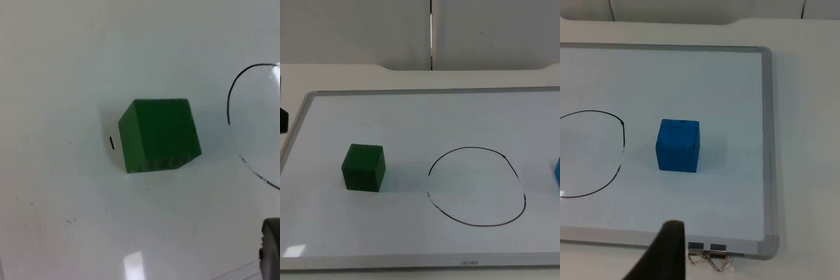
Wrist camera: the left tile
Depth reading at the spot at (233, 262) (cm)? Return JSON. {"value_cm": 31.0}
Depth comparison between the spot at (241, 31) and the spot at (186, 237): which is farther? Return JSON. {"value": "spot at (241, 31)"}
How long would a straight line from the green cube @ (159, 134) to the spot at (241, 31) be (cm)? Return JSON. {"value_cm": 22.0}
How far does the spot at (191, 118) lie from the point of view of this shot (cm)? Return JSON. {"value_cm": 29.0}
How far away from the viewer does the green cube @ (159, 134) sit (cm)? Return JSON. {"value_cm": 27.5}
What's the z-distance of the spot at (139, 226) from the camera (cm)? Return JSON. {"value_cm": 29.6}
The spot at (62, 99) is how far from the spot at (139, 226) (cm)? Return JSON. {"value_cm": 13.0}
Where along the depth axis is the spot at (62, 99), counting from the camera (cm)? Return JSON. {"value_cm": 32.0}
